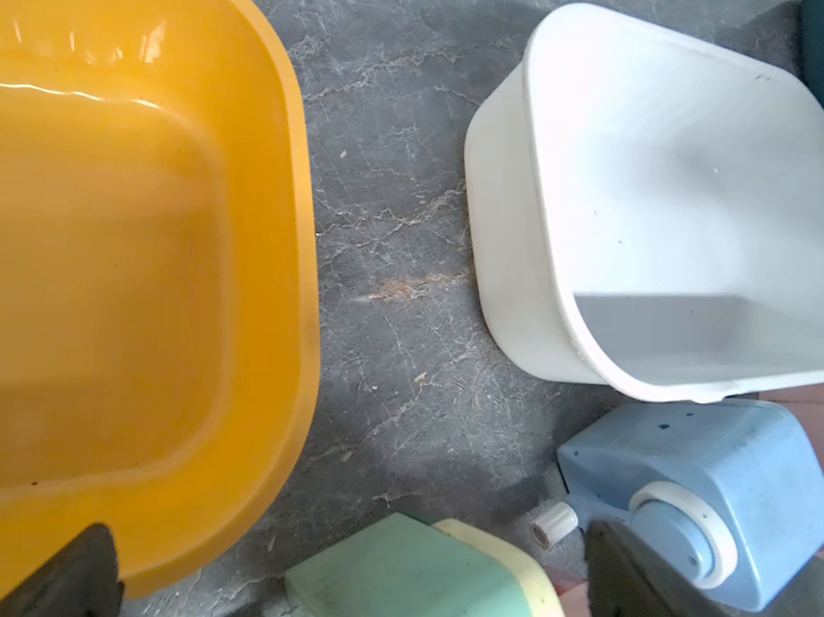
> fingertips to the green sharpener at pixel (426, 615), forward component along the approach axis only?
10 millimetres.
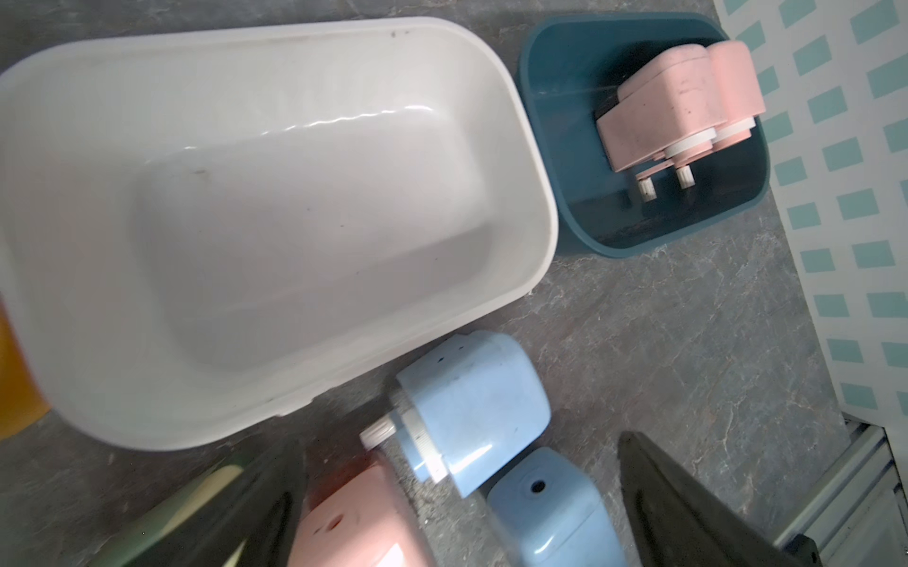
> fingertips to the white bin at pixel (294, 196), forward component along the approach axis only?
145 millimetres.
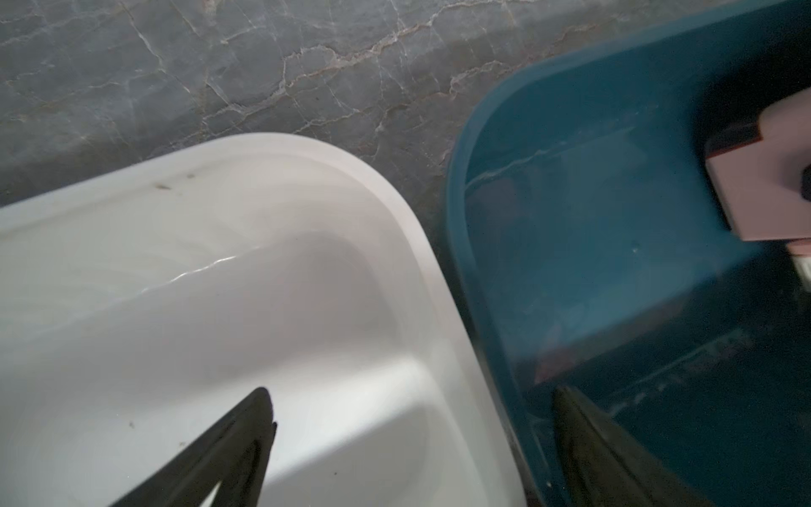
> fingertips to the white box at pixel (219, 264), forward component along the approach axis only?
54 millimetres.
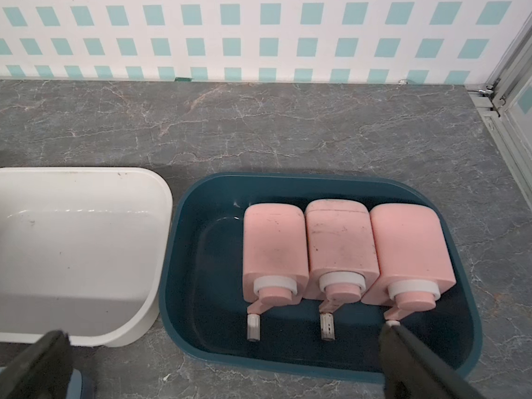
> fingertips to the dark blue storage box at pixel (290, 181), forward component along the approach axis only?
223 millimetres.
